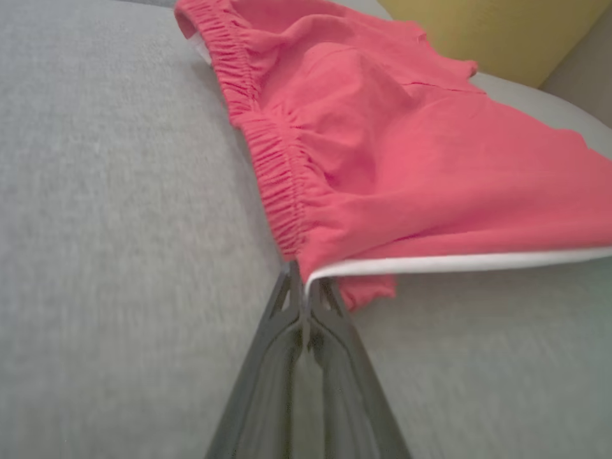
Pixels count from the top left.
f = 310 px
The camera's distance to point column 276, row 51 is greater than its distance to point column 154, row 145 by 4.2 cm.
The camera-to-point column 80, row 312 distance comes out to 8.9 cm.
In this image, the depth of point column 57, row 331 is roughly 8.5 cm.
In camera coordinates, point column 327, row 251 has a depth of 10.4 cm.
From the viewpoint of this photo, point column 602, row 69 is 60.6 cm away.
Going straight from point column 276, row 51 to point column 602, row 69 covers 77.6 cm.
